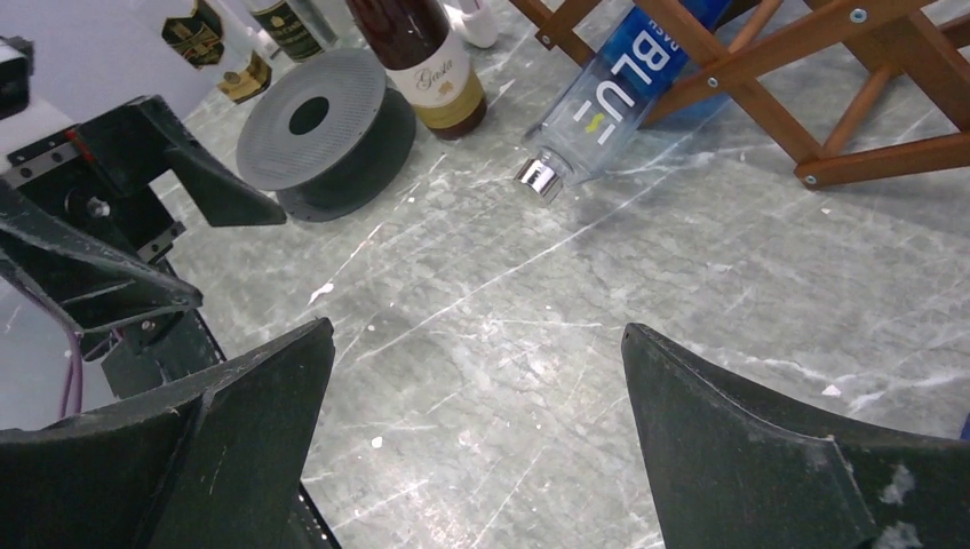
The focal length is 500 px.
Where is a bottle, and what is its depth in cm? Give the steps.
Pixel: (412, 39)
Endpoints: (390, 77), (458, 35)
Size in pixels = √((458 − 390)² + (77 − 35)²) = 80 px
Actual size ≈ 7.5 cm
Depth = focal length × actual size ÷ size in pixels = 500 × 7.5 ÷ 80 = 46.9 cm
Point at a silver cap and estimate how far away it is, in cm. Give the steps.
Pixel: (537, 176)
Endpoints: (521, 167), (559, 192)
Size in pixels = √((559 − 521)² + (192 − 167)²) = 45 px
Actual size ≈ 3.4 cm
Depth = focal length × actual size ÷ size in pixels = 500 × 3.4 ÷ 45 = 37.8 cm
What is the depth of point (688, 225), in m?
0.399
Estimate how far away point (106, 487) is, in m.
0.064
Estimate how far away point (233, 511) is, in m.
0.095
